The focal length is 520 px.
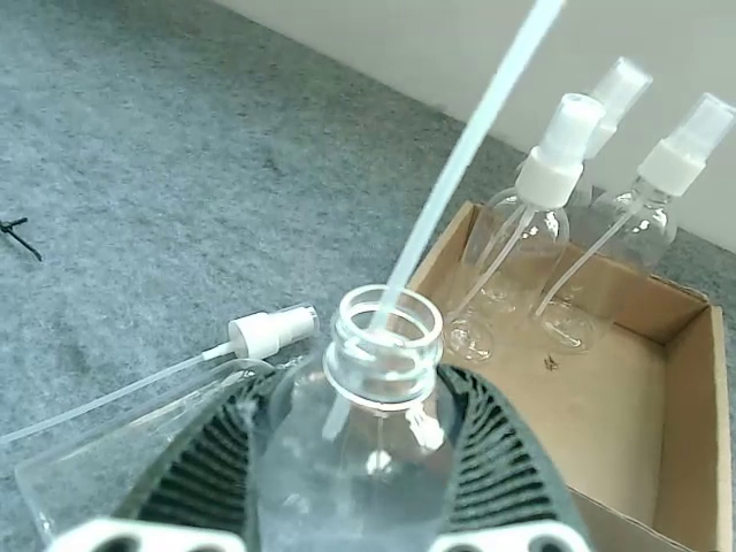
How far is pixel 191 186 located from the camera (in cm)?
34.9

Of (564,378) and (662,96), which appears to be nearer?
(564,378)

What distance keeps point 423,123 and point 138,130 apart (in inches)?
9.51

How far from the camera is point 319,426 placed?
0.10 meters

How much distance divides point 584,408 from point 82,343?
25.2cm

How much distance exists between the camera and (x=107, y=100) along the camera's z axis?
0.41 meters

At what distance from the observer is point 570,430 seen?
26.0cm

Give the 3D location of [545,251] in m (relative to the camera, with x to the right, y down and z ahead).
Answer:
(0.077, -0.012, 0.244)

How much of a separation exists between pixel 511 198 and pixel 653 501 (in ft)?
0.51

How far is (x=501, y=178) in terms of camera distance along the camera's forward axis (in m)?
0.44

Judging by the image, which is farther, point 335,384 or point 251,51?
point 251,51

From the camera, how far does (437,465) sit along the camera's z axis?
0.346ft

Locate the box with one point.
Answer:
(644, 403)

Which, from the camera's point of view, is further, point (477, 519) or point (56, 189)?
point (56, 189)

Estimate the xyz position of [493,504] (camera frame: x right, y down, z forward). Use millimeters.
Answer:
(18, 37, 84)

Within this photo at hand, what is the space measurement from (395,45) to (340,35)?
66 millimetres

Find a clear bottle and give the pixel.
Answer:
[384,346]

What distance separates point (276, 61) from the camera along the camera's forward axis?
52.0 cm

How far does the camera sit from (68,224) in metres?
0.30
